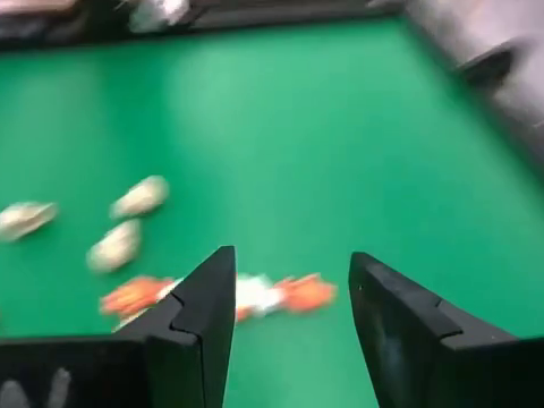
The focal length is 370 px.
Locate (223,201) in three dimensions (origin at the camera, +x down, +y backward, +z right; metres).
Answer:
(-0.002, -0.295, -0.039)

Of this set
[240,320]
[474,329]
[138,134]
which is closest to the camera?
[474,329]

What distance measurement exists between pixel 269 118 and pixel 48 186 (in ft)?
0.666

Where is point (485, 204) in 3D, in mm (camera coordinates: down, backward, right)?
(0, -304, 173)

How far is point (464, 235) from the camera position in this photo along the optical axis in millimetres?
287

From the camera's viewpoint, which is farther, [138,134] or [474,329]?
[138,134]

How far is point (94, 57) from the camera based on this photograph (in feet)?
1.316

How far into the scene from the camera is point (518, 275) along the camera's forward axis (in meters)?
0.267

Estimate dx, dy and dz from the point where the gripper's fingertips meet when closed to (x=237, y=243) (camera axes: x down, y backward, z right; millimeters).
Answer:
(10, -163, -32)

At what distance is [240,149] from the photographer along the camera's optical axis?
0.329m

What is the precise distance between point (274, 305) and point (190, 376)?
18.0 centimetres

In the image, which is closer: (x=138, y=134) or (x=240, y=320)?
(x=240, y=320)

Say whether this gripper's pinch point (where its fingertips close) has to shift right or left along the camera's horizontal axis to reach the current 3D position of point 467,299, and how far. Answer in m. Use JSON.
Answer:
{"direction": "right", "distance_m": 0.126}

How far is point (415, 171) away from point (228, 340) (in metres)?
0.275

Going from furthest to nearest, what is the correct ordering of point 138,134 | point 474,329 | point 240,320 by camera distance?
point 138,134 > point 240,320 > point 474,329

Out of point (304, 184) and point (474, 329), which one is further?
point (304, 184)

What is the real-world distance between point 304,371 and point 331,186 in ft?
0.483

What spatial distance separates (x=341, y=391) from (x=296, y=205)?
13.6 centimetres

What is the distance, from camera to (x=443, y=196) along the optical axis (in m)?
0.308

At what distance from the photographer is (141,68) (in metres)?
0.392

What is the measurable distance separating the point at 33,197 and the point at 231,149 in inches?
6.59

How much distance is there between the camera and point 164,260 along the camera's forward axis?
0.262 meters

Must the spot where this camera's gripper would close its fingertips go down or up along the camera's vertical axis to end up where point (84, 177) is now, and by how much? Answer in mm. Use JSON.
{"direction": "up", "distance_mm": 41}

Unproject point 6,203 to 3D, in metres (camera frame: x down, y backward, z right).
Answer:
(0.000, -0.284, -0.212)

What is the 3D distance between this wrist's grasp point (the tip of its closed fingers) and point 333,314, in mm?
148

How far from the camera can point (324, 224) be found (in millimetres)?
285

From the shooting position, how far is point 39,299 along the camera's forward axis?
241 millimetres
